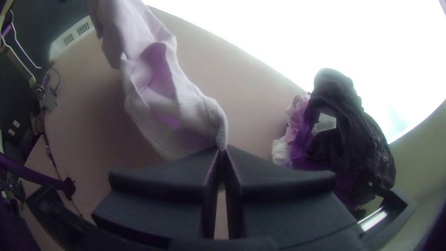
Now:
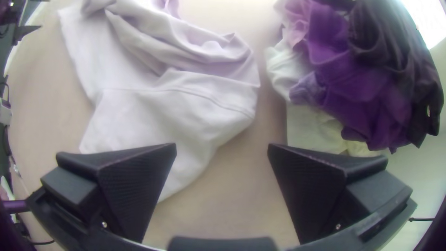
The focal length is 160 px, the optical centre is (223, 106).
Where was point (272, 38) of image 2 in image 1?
[280, 130]
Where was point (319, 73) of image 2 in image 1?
[292, 161]
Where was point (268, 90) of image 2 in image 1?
[270, 161]
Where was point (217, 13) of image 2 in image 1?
[251, 108]
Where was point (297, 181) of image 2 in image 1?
on the gripper
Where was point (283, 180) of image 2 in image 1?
on the gripper
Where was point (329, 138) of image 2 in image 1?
hidden
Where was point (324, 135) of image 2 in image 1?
hidden
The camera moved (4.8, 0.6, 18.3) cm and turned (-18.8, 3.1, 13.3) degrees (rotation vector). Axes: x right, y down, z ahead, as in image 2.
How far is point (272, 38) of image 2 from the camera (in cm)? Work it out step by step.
In image 1: (280, 130)
Lens distortion: too large to triangulate
Depth by eye ~ 24.2 cm
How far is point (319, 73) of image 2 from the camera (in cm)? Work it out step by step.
In image 1: (292, 161)
Lens distortion: too large to triangulate
Depth by eye ~ 10.7 cm
